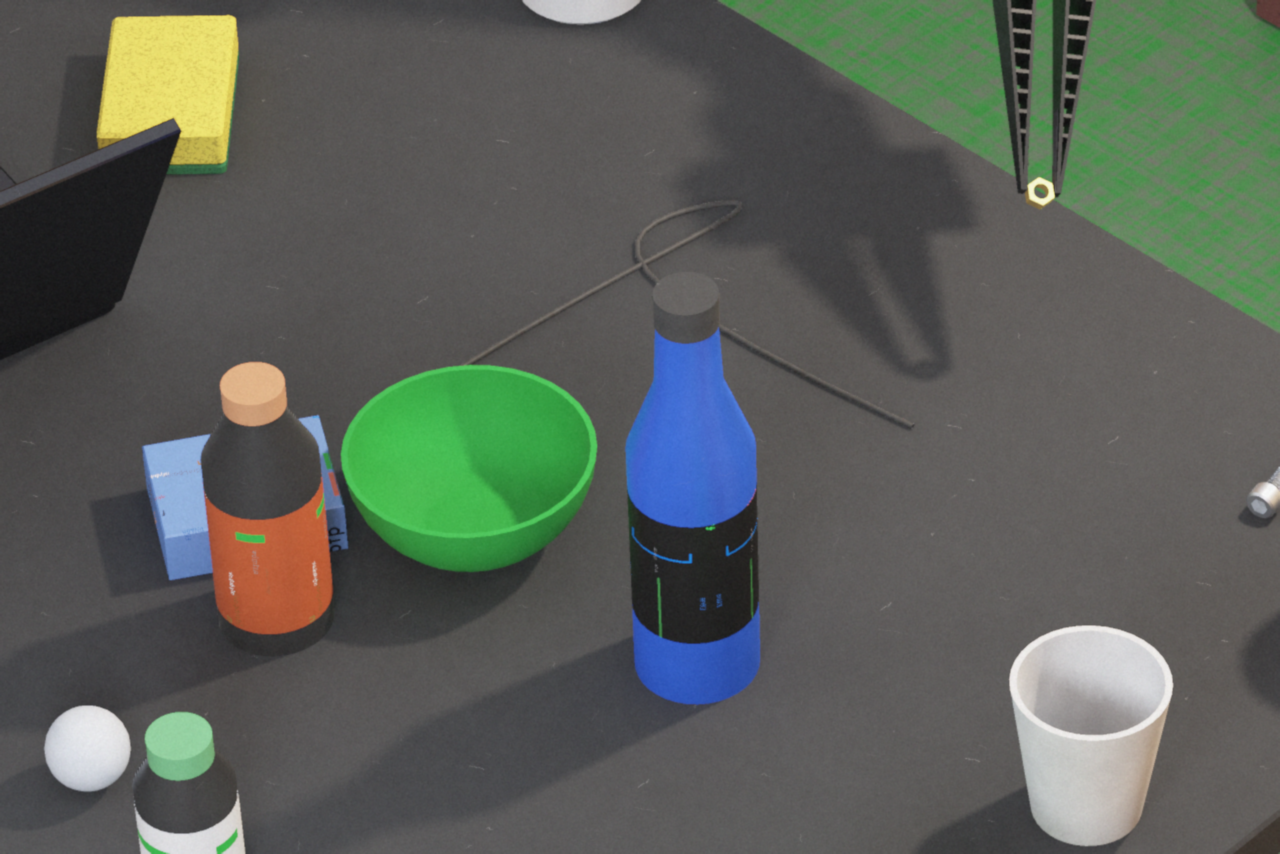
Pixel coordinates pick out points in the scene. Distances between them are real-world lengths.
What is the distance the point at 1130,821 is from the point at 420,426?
42.4 centimetres

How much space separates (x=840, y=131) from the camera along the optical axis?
9.477 ft

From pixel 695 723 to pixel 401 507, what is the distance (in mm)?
204

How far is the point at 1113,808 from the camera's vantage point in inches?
97.60

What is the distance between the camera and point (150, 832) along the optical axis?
2.449 metres

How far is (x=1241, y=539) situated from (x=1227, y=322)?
0.527 feet

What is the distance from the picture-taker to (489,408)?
268.8 cm

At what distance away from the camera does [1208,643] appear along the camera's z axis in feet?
8.510

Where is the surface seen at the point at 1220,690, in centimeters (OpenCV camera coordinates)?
(27.5, 12.5, 257.0)

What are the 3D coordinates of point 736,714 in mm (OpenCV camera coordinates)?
(46, 136, 2568)

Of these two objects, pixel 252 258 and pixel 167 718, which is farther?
pixel 252 258

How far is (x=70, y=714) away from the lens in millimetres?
2527

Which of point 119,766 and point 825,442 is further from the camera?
point 825,442

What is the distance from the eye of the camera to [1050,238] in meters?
2.819

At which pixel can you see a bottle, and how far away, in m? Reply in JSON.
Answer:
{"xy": [692, 510], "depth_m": 2.489}

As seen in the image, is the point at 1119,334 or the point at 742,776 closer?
the point at 742,776

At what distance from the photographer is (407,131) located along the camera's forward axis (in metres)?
2.899

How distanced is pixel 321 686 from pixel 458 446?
0.540 feet
